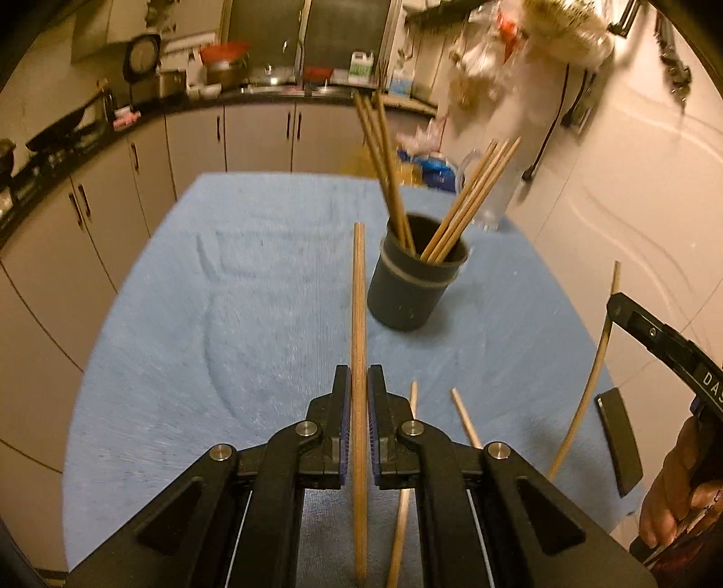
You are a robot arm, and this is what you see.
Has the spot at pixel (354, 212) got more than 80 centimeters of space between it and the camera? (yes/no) no
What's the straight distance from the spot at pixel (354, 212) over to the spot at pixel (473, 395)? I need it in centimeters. 33.2 centimeters
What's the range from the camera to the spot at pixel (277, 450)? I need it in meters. 0.068 meters
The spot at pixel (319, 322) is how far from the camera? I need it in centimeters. 28.5 centimeters
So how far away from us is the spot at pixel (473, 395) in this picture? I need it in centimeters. 25.7 centimeters
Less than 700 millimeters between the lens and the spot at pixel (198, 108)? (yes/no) no
